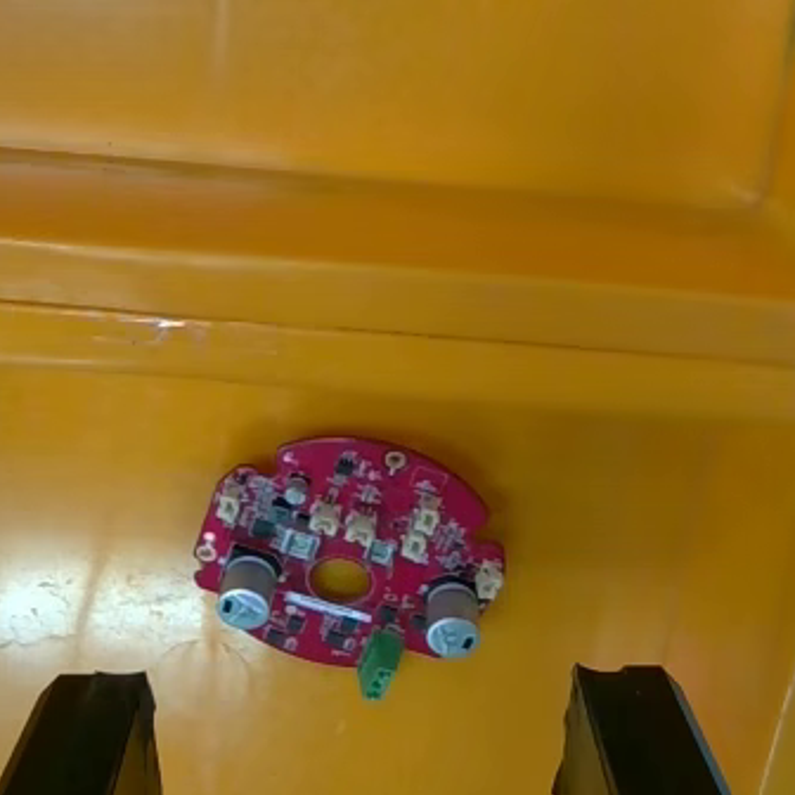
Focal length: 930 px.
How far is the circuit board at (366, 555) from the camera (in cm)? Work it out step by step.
True span ≈ 9.0 cm
Edge pixels: (207, 516), (497, 588)
Span in the image = √((497 - 207)² + (588 - 516)²) = 299 px
Depth = focal length · true span / span in the image = 930 · 9.0 / 299 = 28.0 cm
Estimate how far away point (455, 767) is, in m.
0.322
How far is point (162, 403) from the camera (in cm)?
27.9
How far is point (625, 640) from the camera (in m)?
0.303
